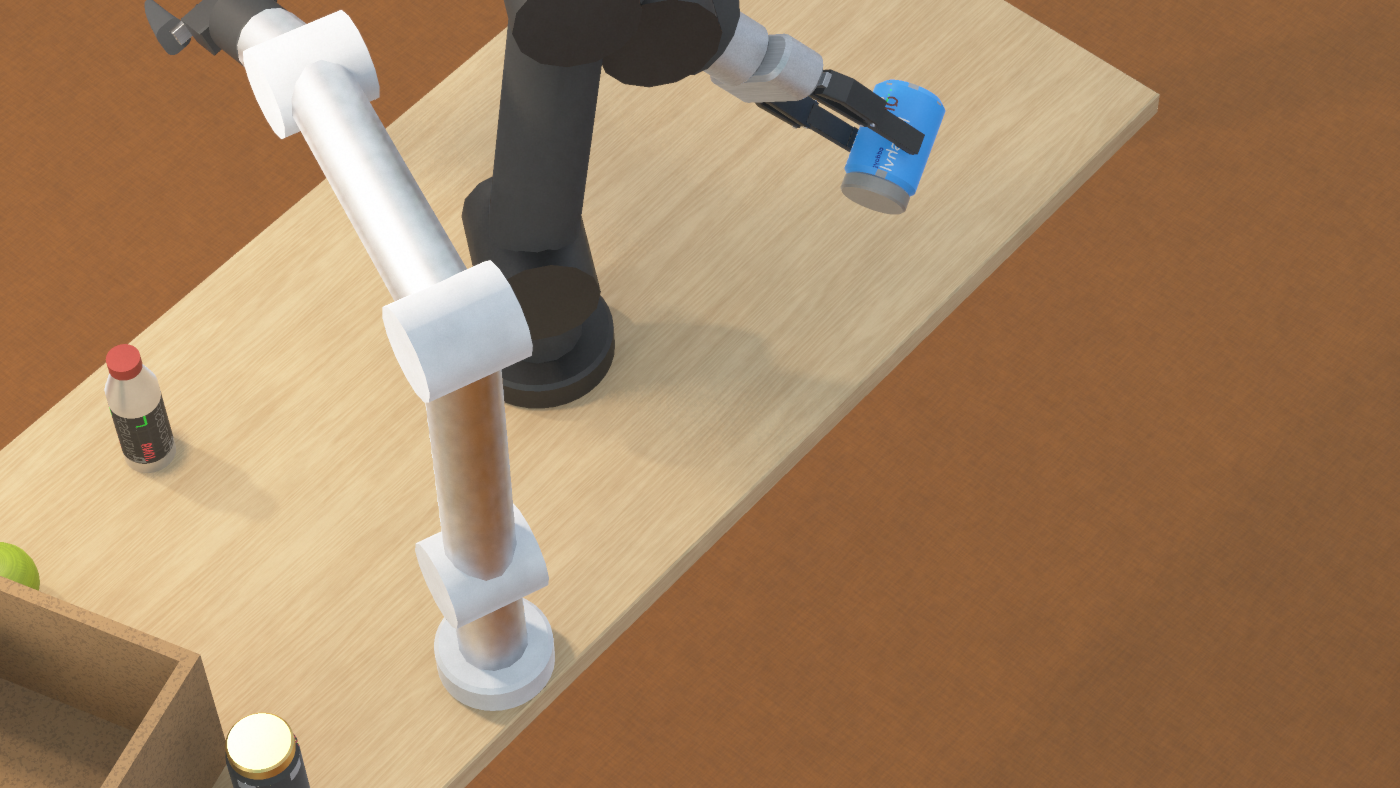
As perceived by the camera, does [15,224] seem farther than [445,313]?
Yes

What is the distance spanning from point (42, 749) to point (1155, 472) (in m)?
1.684

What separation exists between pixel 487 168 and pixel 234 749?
740mm

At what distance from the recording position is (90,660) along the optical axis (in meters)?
2.659

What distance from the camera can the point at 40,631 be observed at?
2656 millimetres

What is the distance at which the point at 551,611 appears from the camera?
2.801 metres

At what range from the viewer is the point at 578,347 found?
9.589ft

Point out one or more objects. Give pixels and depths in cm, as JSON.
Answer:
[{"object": "jar", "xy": [264, 754], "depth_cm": 257.3}]

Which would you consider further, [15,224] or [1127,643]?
[15,224]

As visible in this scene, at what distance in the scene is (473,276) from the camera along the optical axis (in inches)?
91.96

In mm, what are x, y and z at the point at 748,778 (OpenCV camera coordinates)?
(56, 447, 3734)

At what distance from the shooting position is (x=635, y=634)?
3851 mm

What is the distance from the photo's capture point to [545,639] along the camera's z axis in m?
2.744

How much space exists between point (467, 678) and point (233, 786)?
0.227 metres

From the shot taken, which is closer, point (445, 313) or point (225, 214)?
point (445, 313)

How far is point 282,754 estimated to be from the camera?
2.573 m

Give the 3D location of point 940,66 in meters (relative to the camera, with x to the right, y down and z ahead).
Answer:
(0.236, -0.322, 3.154)

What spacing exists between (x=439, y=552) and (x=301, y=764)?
0.673ft
